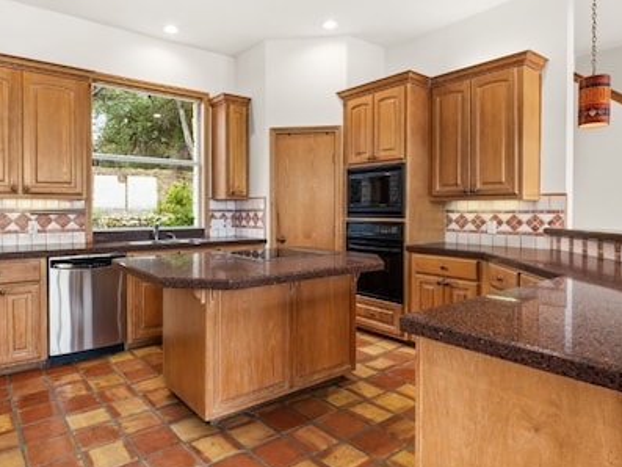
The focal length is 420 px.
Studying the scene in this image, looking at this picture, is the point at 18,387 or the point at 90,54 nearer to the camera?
the point at 18,387

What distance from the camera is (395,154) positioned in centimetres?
394

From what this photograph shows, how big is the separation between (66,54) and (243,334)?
10.5ft

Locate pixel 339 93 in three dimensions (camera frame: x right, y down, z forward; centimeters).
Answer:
(27, -148, 434)

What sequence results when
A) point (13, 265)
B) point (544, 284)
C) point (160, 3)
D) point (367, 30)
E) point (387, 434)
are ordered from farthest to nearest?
1. point (367, 30)
2. point (160, 3)
3. point (13, 265)
4. point (387, 434)
5. point (544, 284)

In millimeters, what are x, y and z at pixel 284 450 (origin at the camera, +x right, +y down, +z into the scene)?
(-152, 1096, 2183)

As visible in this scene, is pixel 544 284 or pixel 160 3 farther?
pixel 160 3

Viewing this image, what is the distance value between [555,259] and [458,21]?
101 inches

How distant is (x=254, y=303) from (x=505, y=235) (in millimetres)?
2564

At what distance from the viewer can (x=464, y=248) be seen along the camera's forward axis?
12.2 feet

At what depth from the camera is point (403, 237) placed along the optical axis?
13.0 ft

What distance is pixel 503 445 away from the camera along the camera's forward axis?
1.20 m

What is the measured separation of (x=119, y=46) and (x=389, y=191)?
306 centimetres

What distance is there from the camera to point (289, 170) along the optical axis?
454 centimetres

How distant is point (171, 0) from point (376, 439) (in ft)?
12.2

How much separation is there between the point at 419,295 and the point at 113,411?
8.55ft

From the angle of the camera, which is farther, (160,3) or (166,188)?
(166,188)

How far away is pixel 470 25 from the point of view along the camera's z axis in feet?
13.5

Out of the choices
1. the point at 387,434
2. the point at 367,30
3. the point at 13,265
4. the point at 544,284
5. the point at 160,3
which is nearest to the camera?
the point at 544,284

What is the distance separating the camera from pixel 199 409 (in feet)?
7.67

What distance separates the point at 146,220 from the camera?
4.31 m

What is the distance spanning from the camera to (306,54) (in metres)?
4.51

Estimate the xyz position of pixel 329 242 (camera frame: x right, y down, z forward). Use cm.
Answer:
(17, 8, 449)
